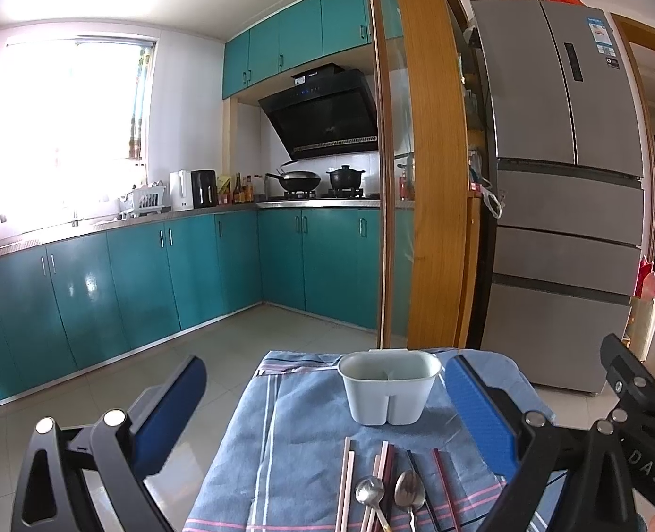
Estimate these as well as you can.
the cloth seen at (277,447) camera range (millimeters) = 350
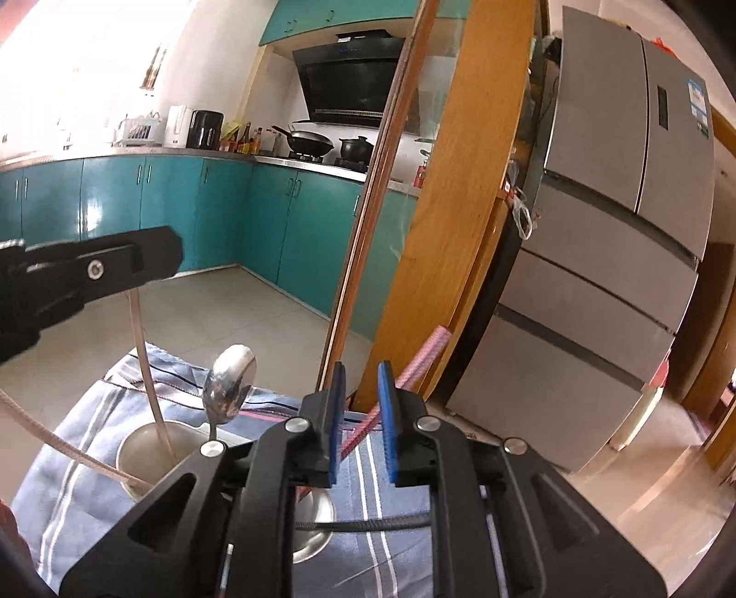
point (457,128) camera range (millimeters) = 595
